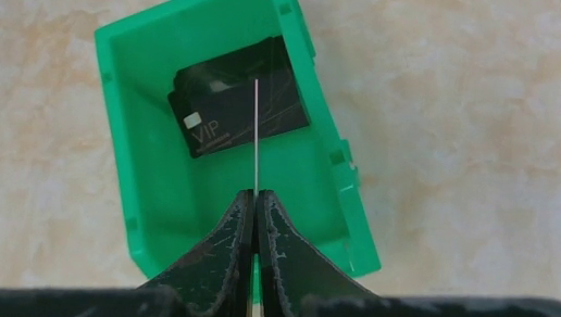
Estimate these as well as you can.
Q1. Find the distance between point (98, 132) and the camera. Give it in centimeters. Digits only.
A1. 35.5

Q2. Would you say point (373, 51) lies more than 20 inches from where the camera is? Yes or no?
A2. No.

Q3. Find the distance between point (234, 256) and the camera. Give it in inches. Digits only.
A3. 3.6

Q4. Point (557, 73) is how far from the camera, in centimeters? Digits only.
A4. 29.4

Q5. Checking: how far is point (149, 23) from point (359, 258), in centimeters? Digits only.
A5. 18.1

